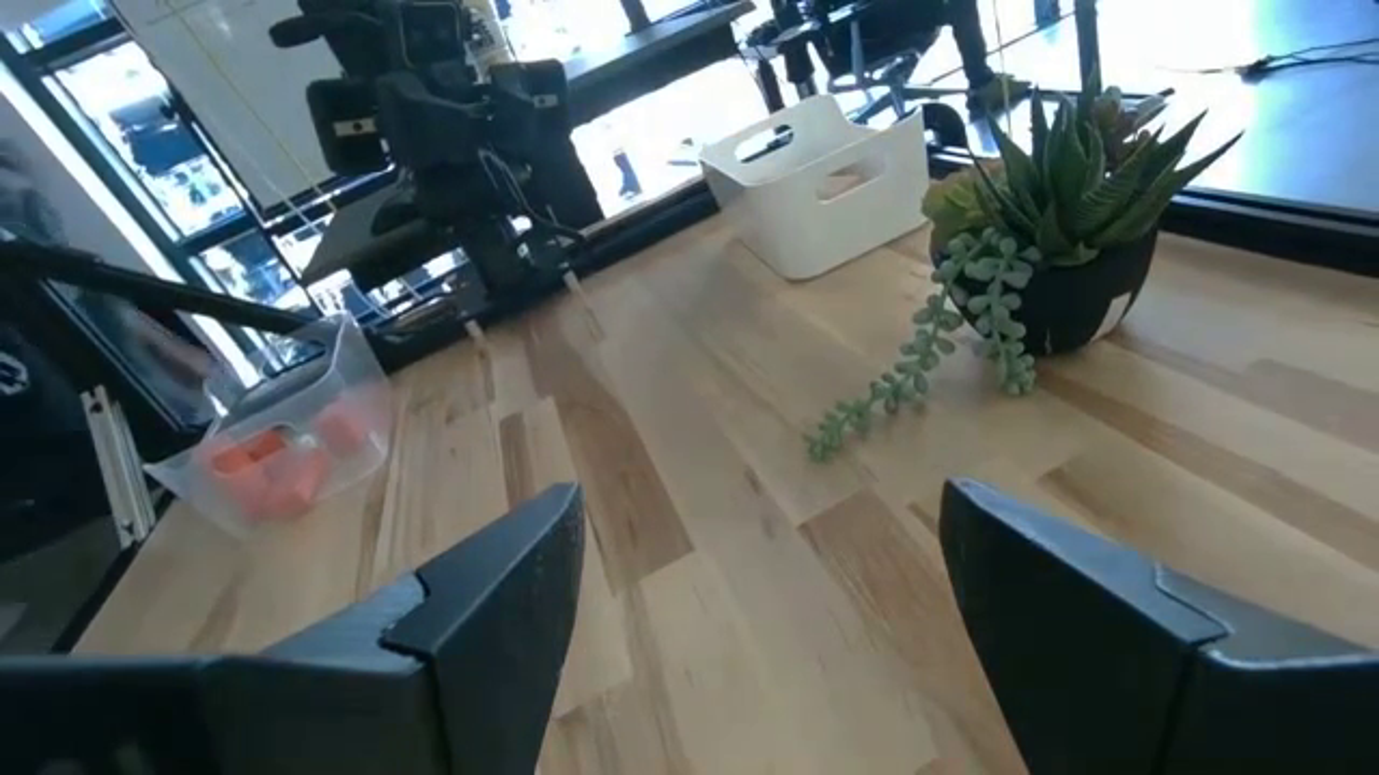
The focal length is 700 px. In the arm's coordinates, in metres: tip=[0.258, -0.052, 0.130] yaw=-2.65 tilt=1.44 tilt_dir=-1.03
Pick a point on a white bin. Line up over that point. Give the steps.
White bin: pixel (806, 224)
Spot straight below the gripper: below the image
Error right in the image: about 0.032 m
Error up in the image: about 0.404 m
Image right, in the arm's axes = (cos(yaw), sin(yaw)) = (cos(-2.65), sin(-2.65)) = (-0.882, -0.472)
Image up, in the arm's axes = (-sin(yaw), cos(yaw)) = (0.472, -0.882)
Move = error right * image right + error up * image up = 0.032 * (-0.882, -0.472) + 0.404 * (0.472, -0.882) = (0.162, -0.371) m
New position = tip + move = (0.258, -0.052) + (0.162, -0.371) = (0.420, -0.423) m
Length of the move = sqrt(0.162^2 + (-0.371)^2) = 0.405 m
Lined up already (within 0.02 m)? 0.405 >= 0.02, so no
